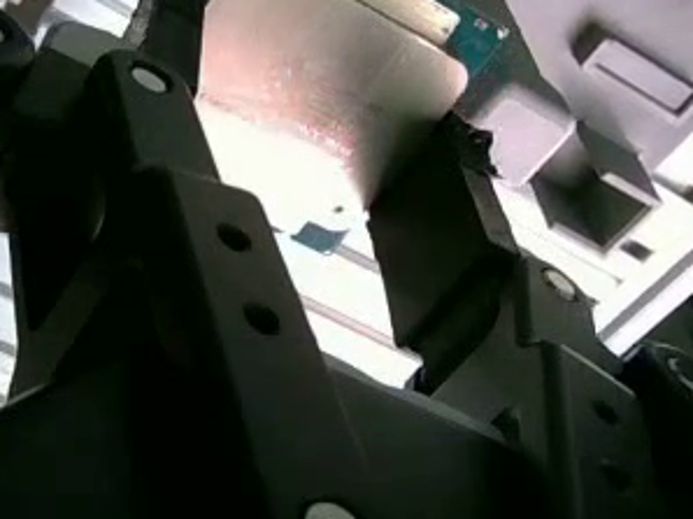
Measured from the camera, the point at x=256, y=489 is 6.4cm away.
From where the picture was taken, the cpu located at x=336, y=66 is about 14.0cm away.
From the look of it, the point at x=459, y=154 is 14.3cm from the camera.
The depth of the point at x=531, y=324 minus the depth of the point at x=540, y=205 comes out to -31.9cm.
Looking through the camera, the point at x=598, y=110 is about 42.6cm away.
